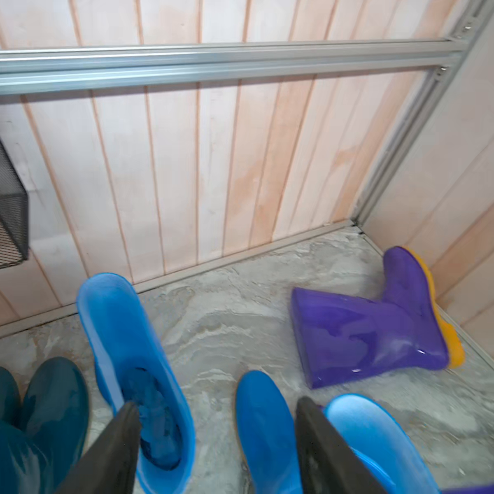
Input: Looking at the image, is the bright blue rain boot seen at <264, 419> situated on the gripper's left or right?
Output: right
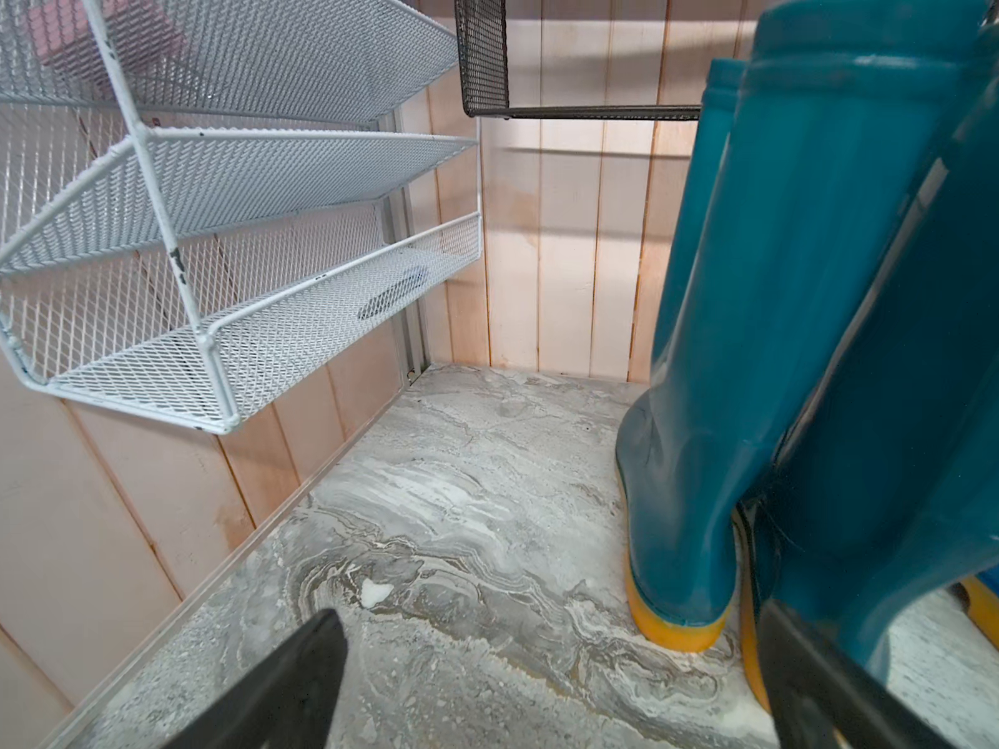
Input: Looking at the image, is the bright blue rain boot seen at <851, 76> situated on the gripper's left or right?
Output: right
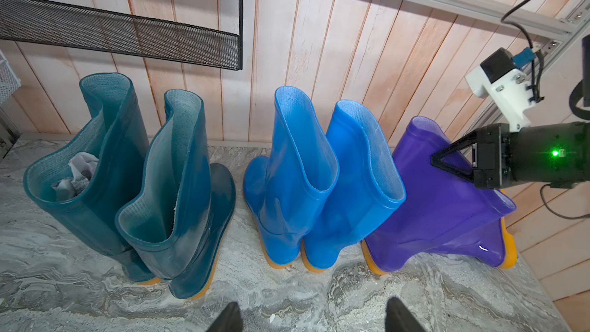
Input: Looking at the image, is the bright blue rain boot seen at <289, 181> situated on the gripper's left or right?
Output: left
